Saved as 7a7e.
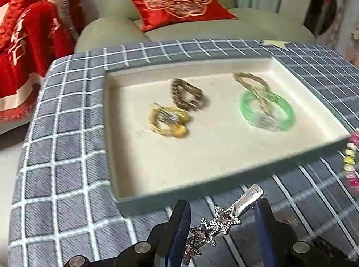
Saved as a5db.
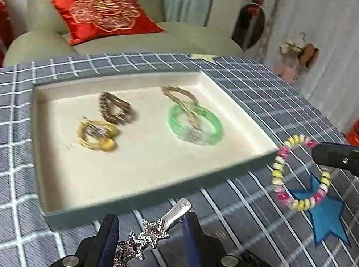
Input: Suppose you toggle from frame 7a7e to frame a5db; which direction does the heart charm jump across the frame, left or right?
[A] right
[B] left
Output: [B]
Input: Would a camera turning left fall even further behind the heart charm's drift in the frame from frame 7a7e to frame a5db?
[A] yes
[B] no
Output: [B]
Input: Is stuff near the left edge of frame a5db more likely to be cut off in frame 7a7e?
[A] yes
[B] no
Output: [B]
